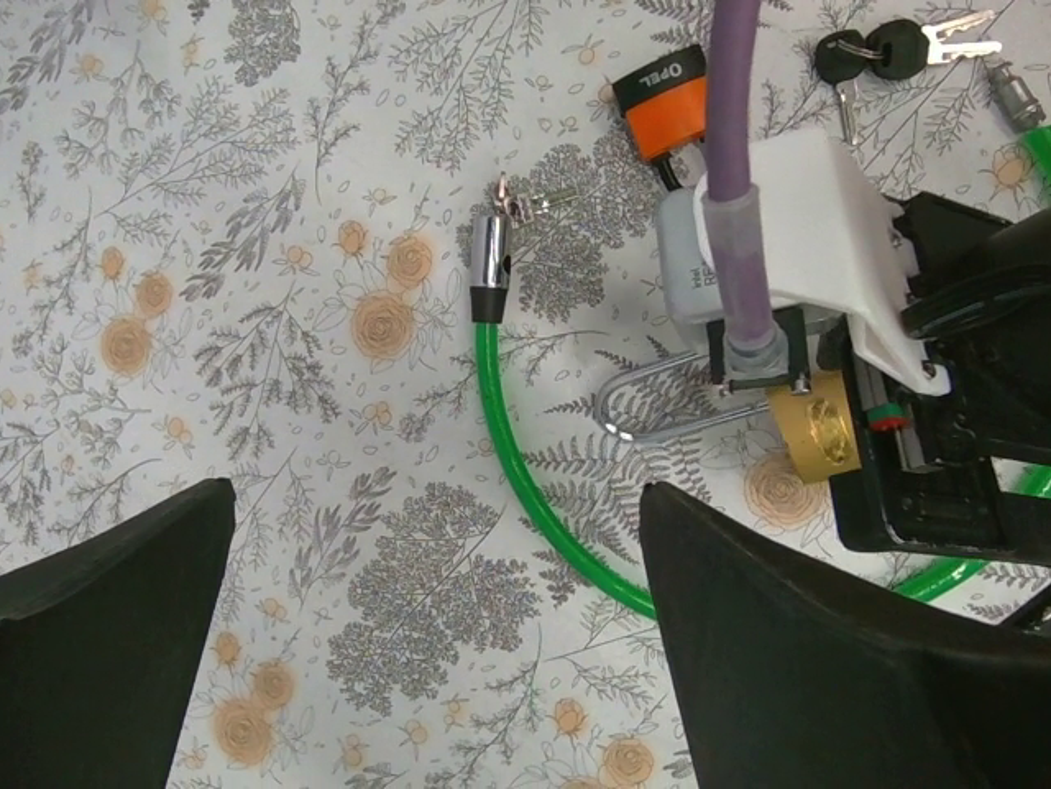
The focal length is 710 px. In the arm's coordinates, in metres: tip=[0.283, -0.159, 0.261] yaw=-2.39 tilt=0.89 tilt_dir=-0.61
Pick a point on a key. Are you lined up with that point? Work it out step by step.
Key: pixel (836, 61)
Spot straight below the gripper: (556, 432)
Gap right in the picture ≈ 0.138 m
Gap up in the picture ≈ 0.183 m
Picture right, in the arm's axes = (cos(yaw), sin(yaw)) = (cos(-2.39), sin(-2.39)) = (-0.731, -0.683)
Picture up, in the arm's axes = (-sin(yaw), cos(yaw)) = (0.683, -0.731)
Move = gap right × picture right + gap up × picture up = 0.138 × (-0.731, -0.683) + 0.183 × (0.683, -0.731) = (0.024, -0.228) m
Target = tip + move = (0.283, -0.159) + (0.024, -0.228) = (0.307, -0.387) m
Distance to move = √(0.024² + (-0.228)²) = 0.229 m
Lined up (within 0.02 m)? 0.229 ≥ 0.02, so no
